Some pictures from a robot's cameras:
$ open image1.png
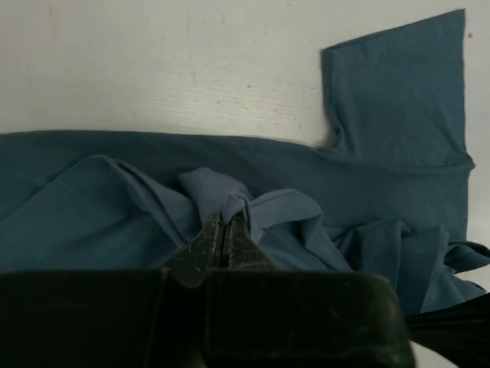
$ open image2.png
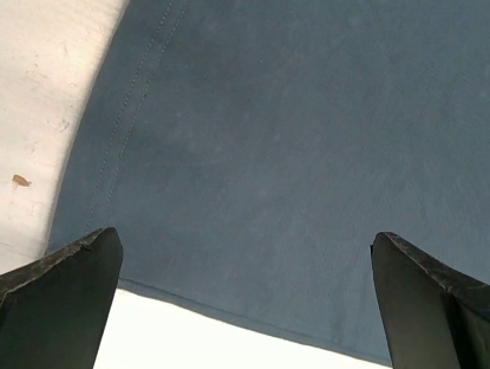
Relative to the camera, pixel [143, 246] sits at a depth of 0.22 m.
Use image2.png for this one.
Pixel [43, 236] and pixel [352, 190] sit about 0.16 m from each other.
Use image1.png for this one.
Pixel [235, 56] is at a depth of 0.29 m.
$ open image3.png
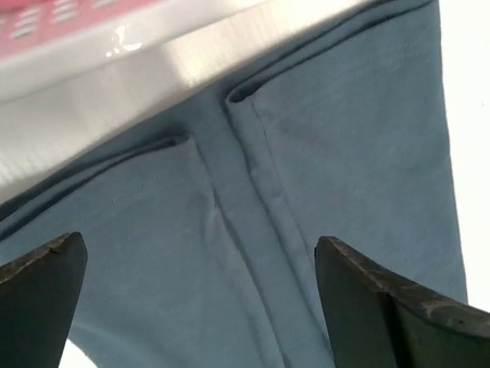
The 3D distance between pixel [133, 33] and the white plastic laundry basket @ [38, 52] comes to 0.02 m.
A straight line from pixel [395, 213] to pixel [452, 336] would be 0.23 m long.
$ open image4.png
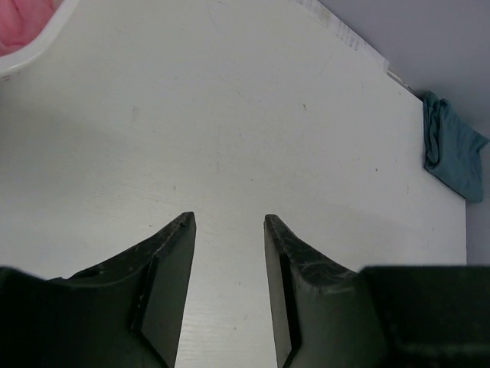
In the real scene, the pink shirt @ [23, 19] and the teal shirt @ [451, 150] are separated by 0.82 m, point to point.
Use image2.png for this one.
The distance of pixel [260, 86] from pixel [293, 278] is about 0.11 m.
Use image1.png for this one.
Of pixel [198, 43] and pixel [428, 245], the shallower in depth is pixel [198, 43].
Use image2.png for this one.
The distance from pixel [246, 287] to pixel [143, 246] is 0.06 m.
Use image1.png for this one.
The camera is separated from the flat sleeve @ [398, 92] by 0.35 m.
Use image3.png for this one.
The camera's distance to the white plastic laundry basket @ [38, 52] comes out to 0.10 m.
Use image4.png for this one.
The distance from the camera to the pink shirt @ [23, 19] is 0.26 m.
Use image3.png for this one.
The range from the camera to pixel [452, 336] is 0.07 m.
